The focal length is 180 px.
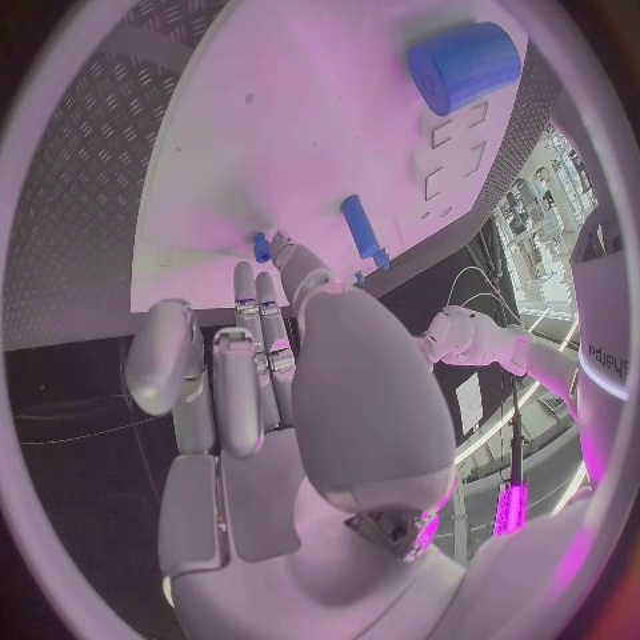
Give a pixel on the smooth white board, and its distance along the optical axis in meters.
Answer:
(294, 120), 0.071 meters

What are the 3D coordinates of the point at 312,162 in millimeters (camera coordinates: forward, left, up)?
(98, 1, 80)

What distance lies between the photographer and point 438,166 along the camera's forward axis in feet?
0.345

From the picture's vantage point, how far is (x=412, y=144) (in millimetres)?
101

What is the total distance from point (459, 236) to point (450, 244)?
0.144ft

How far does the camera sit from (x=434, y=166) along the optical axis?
0.106m

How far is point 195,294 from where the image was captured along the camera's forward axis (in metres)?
0.172

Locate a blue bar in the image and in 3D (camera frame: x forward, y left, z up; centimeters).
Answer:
[362,231], at (11.9, -3.4, 5.0)

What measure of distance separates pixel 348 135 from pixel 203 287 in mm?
174

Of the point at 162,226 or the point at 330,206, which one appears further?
the point at 330,206

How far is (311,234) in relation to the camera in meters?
0.169

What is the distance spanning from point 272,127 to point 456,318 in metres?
0.416

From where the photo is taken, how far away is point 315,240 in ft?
0.598

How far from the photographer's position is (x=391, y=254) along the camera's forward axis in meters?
0.309

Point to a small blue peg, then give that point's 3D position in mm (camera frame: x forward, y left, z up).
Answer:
[263, 248], at (123, 36, 41)

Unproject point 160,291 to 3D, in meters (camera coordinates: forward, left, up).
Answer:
(0.137, 0.149, 0.022)

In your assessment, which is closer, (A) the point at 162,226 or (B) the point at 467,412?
(A) the point at 162,226

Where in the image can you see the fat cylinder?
(464,64)

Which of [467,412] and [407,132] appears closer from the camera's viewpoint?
[407,132]

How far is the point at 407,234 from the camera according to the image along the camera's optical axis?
248 millimetres

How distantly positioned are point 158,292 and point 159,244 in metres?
0.062
